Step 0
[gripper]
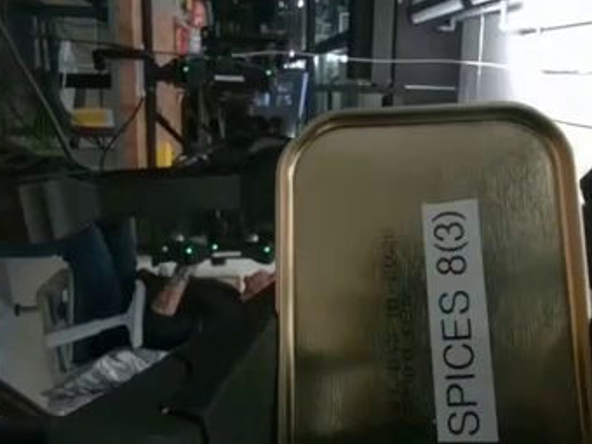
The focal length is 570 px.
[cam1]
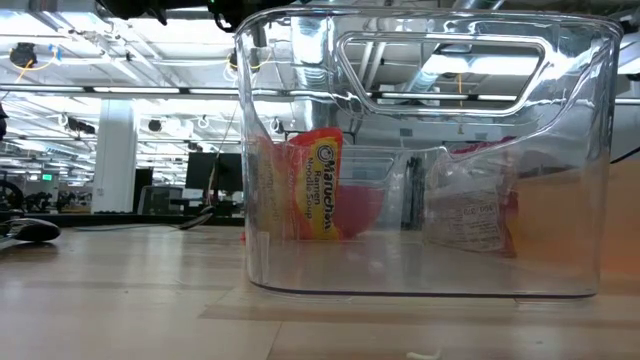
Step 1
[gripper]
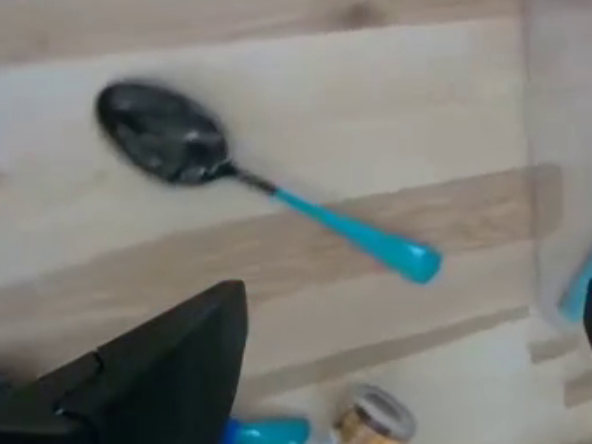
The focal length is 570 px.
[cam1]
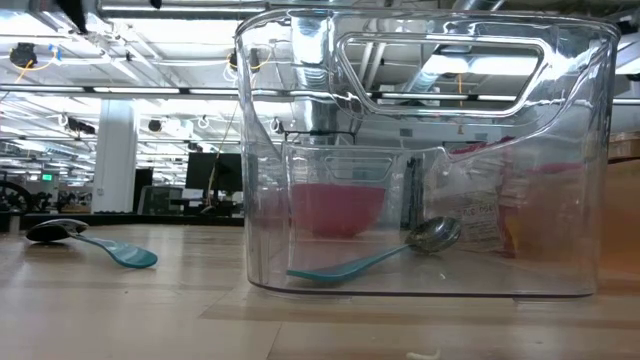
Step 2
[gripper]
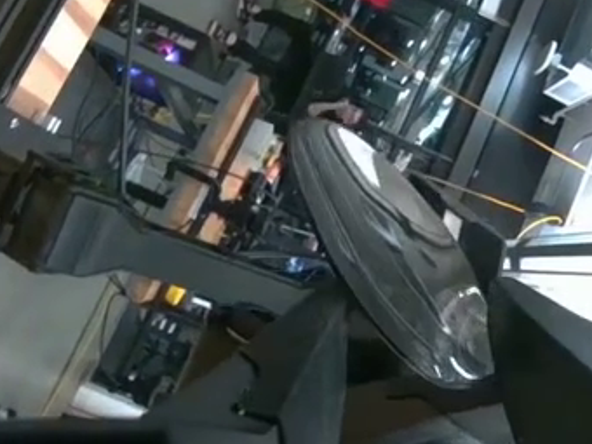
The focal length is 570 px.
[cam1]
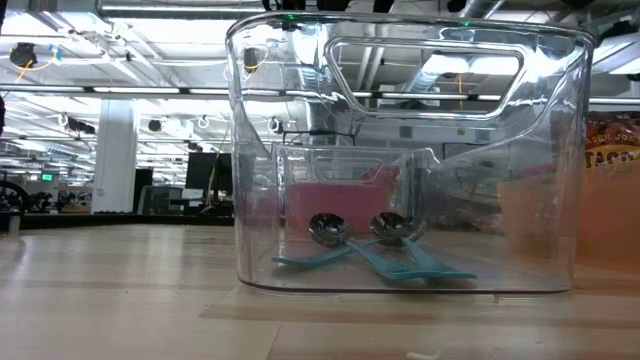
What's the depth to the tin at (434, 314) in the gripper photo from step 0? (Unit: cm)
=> The camera is 8.6 cm from the tin at (434, 314) in the gripper photo from step 0.
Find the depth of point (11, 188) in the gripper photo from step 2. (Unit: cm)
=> 47.8 cm, roughly.
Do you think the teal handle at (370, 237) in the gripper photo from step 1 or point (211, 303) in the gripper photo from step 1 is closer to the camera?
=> Point (211, 303) in the gripper photo from step 1, it seems.
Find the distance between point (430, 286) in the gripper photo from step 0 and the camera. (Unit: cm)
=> About 8.7 cm from the camera.
